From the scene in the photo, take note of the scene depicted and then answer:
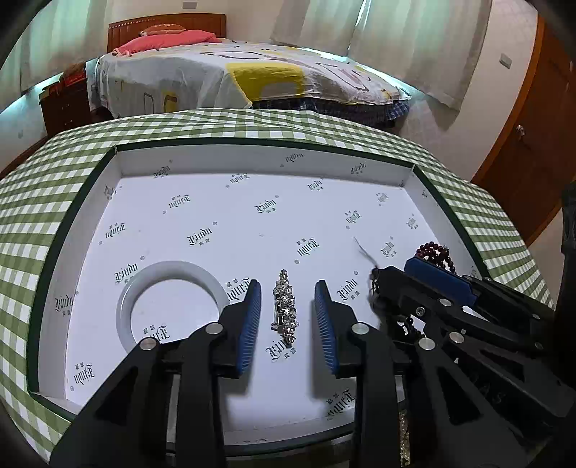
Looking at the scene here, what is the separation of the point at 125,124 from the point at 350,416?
41.6 centimetres

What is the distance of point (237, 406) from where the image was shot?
8.4cm

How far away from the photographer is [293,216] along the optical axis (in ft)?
0.579

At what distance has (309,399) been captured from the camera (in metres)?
0.093

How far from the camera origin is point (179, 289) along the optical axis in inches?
4.68

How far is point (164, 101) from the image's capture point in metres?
0.461

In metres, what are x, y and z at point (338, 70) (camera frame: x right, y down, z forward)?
(0.226, -0.722, 0.777)

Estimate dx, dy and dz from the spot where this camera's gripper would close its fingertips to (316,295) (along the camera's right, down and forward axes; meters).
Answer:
(0.017, 0.002, -0.006)

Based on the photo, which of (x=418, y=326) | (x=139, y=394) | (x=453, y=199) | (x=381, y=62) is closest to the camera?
(x=139, y=394)

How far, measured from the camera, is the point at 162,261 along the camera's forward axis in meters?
0.122

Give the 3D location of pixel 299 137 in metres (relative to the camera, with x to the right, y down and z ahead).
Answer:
(0.014, -0.114, 0.251)

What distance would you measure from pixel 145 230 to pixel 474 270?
0.282 metres

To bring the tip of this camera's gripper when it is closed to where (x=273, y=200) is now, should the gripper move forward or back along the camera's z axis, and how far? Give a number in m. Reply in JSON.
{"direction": "forward", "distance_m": 0.053}

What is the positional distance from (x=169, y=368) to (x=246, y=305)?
47 millimetres

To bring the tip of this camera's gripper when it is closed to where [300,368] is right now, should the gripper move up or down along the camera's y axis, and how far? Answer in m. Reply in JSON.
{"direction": "down", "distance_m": 0.039}

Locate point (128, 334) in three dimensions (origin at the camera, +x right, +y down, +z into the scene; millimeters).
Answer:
(-90, 58, 92)

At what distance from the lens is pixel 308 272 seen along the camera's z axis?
0.146m

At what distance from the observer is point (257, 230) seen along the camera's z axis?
16.0 centimetres

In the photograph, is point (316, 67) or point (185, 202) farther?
point (316, 67)

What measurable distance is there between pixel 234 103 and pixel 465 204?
0.452 metres

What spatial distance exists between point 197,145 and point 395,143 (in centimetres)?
41.4

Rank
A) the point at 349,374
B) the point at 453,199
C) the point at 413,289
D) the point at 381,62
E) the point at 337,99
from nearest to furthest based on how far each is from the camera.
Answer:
the point at 349,374, the point at 413,289, the point at 453,199, the point at 337,99, the point at 381,62

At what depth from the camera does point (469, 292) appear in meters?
0.102

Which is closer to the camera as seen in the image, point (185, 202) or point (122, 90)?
point (185, 202)

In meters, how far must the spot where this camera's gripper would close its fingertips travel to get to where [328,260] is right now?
0.041

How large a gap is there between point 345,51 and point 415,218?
1713mm
